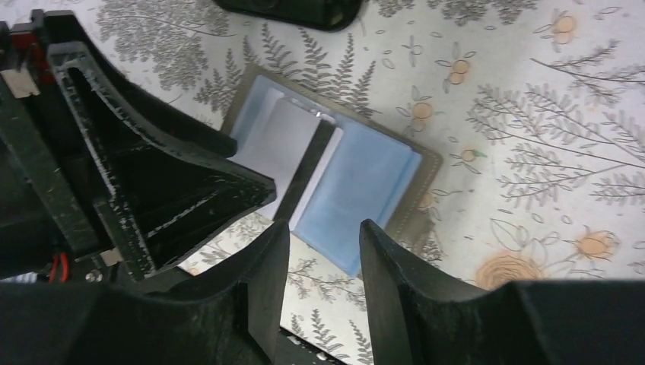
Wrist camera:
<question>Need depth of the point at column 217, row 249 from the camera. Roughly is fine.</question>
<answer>29 cm</answer>
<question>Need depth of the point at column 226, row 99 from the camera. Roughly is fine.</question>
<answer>27 cm</answer>
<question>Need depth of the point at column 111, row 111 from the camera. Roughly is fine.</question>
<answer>12 cm</answer>
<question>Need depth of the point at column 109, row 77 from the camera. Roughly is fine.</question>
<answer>18 cm</answer>
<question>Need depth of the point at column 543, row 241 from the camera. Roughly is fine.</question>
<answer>20 cm</answer>
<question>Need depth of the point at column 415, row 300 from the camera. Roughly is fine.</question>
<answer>6 cm</answer>
